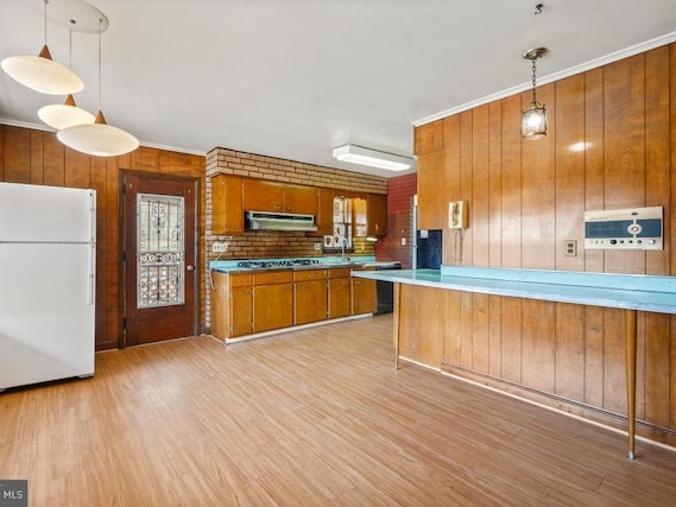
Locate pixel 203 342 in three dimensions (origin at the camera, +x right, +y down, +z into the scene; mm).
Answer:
(-1768, 1169, 4602)

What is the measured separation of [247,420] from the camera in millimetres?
2569

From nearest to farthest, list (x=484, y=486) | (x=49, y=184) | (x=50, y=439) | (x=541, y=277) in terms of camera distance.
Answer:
(x=484, y=486)
(x=50, y=439)
(x=541, y=277)
(x=49, y=184)

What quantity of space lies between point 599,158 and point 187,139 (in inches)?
165

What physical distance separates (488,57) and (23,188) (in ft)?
12.8

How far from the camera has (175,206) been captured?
4.71 m

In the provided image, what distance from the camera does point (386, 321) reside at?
231 inches

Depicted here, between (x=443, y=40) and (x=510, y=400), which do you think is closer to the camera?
(x=443, y=40)

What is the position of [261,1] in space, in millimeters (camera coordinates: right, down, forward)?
(-408, -1341, 1879)

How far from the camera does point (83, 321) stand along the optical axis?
3268mm

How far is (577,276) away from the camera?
277cm

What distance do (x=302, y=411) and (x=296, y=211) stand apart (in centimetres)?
335

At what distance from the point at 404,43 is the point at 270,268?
326cm

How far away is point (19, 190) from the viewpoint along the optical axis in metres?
2.98

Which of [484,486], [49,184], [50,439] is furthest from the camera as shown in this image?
[49,184]

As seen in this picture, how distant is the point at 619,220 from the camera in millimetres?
2548

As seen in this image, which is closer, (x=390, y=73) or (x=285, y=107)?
(x=390, y=73)

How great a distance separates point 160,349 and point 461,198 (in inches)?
152

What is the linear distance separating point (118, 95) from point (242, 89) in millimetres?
1126

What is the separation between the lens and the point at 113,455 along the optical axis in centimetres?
211

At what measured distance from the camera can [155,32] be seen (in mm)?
2138

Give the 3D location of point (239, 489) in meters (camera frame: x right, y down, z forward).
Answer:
(-0.52, 1.24, 1.84)

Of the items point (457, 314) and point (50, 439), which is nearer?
point (50, 439)
